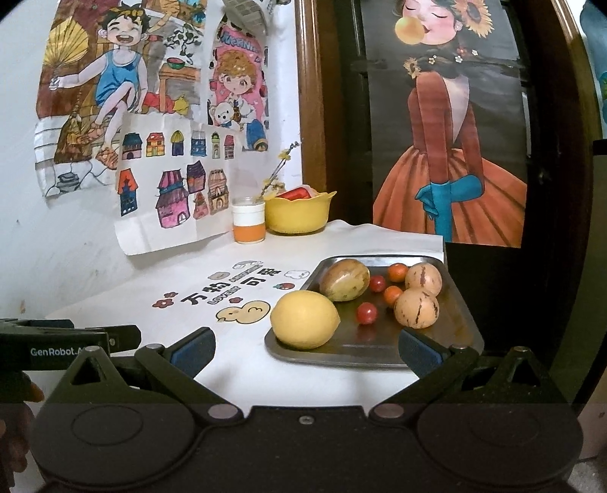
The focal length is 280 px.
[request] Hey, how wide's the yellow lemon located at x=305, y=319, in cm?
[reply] Roughly 6.0 centimeters.
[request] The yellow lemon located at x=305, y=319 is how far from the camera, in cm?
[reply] Roughly 24.6 centimeters.
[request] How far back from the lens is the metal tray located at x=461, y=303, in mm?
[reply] Roughly 286 millimeters.
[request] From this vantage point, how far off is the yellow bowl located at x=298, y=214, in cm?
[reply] Roughly 69.9 centimeters.
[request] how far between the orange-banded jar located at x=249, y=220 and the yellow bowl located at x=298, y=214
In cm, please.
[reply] Roughly 12.4 centimeters.
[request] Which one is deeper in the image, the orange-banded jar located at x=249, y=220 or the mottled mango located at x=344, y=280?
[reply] The orange-banded jar.
